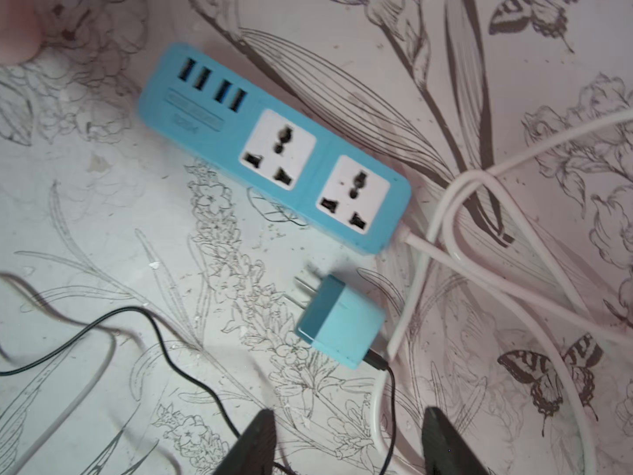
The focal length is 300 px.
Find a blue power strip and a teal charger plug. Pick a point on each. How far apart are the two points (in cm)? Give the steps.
Blue power strip: pixel (203, 105), depth ≈ 16.5 cm
Teal charger plug: pixel (340, 322), depth ≈ 17.8 cm
Difference in the image plane ≈ 13.9 cm
Depth difference = 17.8 − 16.5 = 1.3 cm
Straight-line distance = √(difference in the image plane² + depth difference²) = √(13.9² + 1.3²) = 14.0 cm
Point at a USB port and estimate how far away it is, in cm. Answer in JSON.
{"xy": [191, 62], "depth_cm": 16.7}
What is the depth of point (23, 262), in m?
0.185
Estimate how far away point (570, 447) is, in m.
0.225
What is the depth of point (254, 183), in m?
0.168
